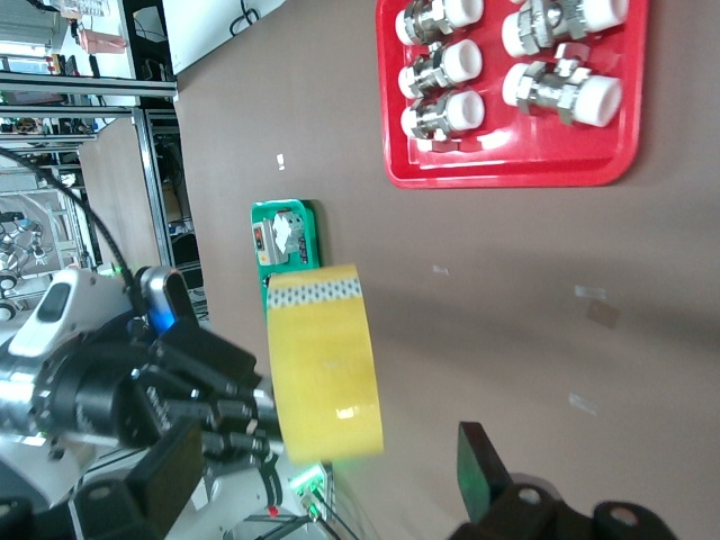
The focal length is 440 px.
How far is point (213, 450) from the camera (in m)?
0.306
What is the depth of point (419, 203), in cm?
63.1
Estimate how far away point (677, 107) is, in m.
0.364
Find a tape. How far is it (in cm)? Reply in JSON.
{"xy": [326, 359], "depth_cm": 21.6}
